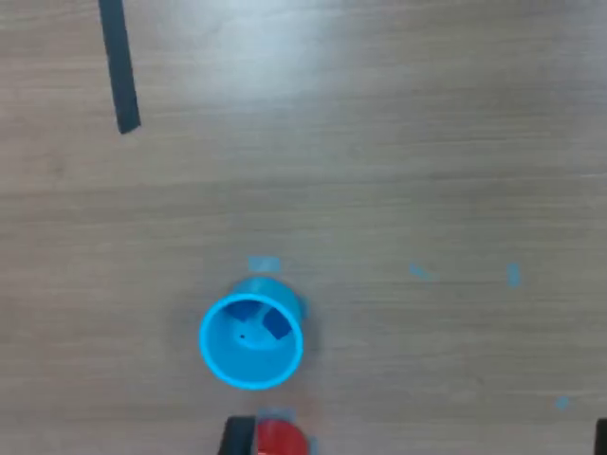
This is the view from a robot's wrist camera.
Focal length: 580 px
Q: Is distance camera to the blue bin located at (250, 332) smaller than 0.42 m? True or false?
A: false
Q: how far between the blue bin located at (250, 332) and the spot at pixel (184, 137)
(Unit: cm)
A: ~21.5 cm
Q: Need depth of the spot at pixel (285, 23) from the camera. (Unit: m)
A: ~0.541 m
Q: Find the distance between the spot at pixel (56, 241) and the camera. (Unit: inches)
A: ~24.4 in
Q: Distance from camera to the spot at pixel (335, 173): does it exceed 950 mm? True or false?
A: false
